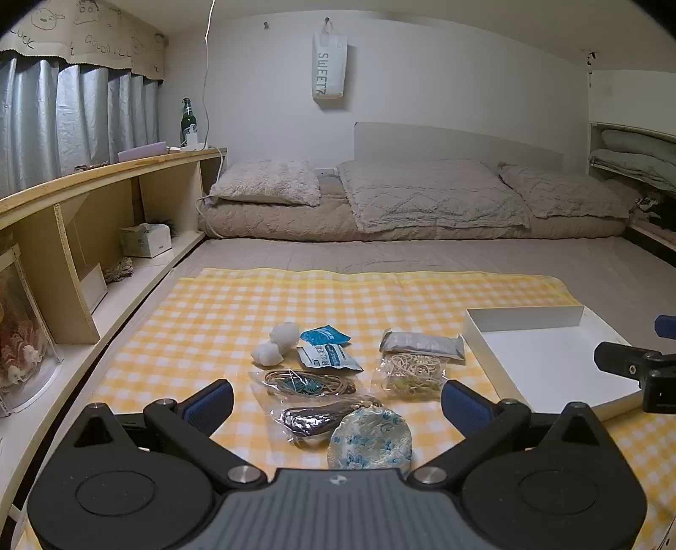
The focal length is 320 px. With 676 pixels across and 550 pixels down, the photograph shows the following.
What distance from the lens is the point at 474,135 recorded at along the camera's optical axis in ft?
3.995

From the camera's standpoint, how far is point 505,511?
0.044 meters

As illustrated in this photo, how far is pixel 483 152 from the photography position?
1.258 meters

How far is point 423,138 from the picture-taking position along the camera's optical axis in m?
1.224

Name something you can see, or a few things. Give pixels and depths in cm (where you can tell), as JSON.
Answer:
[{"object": "grey packet", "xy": [421, 345], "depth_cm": 48.8}, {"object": "white bag", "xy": [330, 64], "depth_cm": 96.1}, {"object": "folded quilt", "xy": [423, 199], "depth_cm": 103.3}, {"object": "yellow checked cloth", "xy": [220, 313], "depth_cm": 58.7}, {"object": "wooden shelf", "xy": [106, 178], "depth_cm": 43.3}, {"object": "floral blue pouch", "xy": [372, 438]}]

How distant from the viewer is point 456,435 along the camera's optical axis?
1.134 ft

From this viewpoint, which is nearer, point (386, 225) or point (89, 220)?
point (89, 220)

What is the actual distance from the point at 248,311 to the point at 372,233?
0.561 meters

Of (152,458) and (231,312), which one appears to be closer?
(152,458)

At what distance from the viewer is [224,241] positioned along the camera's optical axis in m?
0.981

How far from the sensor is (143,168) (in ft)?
1.836

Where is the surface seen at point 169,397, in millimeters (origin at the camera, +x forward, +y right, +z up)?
(374, -229, -120)

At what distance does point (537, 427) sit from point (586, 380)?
484 millimetres

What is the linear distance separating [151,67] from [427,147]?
1.284 meters

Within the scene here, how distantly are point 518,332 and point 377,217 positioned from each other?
620 mm

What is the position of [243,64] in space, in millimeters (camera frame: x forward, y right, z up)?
(1004, -400, 1046)

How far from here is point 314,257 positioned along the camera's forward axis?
2.895ft

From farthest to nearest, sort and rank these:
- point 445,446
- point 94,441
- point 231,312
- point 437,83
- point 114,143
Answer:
point 437,83 → point 114,143 → point 231,312 → point 445,446 → point 94,441
